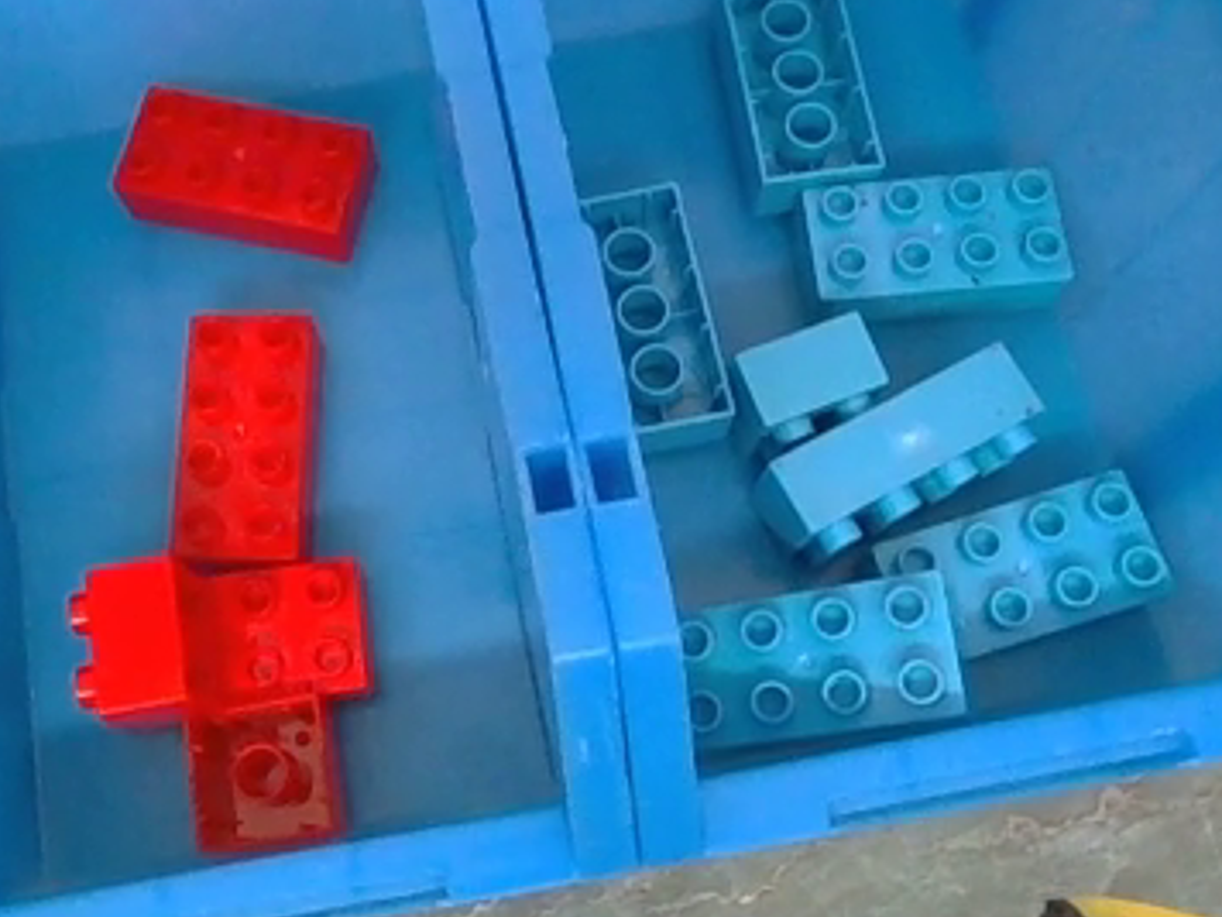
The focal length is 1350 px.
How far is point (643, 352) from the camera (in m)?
0.330
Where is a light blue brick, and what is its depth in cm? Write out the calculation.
Pixel: (1055, 561)
Edge pixels: (1005, 507), (1045, 635)
Apparent size = √((1045 − 1005)² + (635 − 507)²) = 134 px
Real size ≈ 3.1 cm
Distance from the camera = focal length × real size ÷ apparent size = 1350 × 3.1 ÷ 134 = 31.2 cm
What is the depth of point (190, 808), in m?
0.301
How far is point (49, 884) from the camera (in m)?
0.321
